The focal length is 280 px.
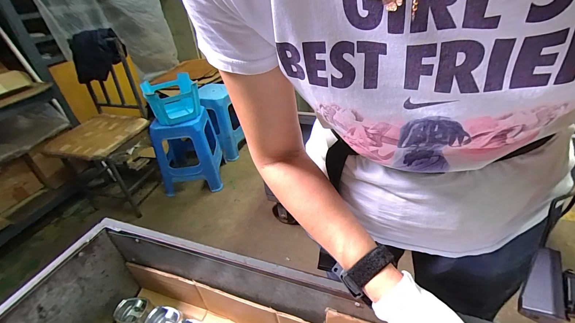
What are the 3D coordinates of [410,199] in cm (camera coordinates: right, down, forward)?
(14.2, 4.3, 31.6)

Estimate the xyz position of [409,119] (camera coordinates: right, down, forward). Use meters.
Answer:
(0.098, -0.034, 0.222)

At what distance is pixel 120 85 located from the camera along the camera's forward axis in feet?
4.976

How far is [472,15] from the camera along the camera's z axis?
157 millimetres

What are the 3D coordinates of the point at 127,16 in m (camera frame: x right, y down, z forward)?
(-1.169, -1.062, 2.011)

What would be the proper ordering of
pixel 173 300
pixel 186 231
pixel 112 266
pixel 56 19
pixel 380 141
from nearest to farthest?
pixel 380 141 < pixel 112 266 < pixel 173 300 < pixel 186 231 < pixel 56 19

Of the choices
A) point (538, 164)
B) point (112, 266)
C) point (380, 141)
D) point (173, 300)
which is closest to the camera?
point (380, 141)

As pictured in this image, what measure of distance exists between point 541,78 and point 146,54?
2.423m

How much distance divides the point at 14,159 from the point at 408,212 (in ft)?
5.802

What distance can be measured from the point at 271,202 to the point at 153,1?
1.842m

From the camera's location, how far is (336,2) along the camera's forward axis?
18.7 centimetres

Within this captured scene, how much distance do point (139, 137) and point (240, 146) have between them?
0.685 m

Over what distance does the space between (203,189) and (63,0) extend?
4.996ft

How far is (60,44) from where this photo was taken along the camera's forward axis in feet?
5.638

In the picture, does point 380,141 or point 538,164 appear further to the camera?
point 538,164

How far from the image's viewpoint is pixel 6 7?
1.447 meters

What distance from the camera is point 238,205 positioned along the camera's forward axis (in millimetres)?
1580

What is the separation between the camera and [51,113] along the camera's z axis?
1.728 metres

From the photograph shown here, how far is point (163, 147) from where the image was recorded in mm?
1680

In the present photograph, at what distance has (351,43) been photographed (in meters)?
0.201

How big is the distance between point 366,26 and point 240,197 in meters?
1.517

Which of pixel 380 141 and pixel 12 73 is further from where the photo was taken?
pixel 12 73

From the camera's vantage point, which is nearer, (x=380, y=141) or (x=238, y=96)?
(x=380, y=141)
